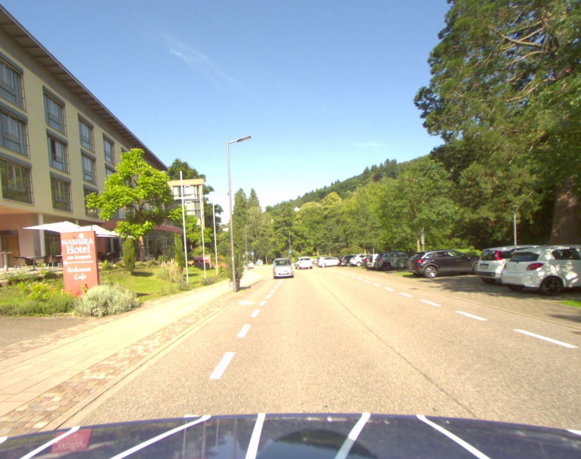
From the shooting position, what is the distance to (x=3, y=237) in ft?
60.7

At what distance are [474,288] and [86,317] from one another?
14.3 m

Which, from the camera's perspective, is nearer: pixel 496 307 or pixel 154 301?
pixel 496 307

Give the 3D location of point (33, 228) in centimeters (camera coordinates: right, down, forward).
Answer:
(-1462, -9, 1632)

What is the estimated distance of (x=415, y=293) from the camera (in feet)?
42.4

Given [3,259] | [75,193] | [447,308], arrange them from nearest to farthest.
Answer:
[447,308] < [3,259] < [75,193]

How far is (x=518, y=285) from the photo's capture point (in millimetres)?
10426

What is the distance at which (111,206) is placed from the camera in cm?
2022

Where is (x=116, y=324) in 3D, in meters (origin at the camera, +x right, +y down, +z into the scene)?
(-4.69, 2.54, 7.69)

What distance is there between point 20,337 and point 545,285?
1424cm

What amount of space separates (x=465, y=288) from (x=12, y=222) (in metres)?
26.0

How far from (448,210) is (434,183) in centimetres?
313

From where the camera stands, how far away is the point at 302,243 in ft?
234

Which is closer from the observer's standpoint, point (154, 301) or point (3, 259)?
point (154, 301)

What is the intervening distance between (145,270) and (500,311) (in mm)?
18223

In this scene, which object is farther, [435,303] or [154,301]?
[154,301]

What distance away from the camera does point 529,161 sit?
8704 millimetres

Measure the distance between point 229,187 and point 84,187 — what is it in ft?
56.1

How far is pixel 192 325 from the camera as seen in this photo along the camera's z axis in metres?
7.42

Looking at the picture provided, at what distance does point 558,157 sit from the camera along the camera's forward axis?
8.06 meters

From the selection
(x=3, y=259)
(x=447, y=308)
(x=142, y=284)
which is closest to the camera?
(x=447, y=308)

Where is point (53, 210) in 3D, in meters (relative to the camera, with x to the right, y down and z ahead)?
(-16.39, -1.33, 20.01)

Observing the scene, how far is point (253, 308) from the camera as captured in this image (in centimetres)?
1000
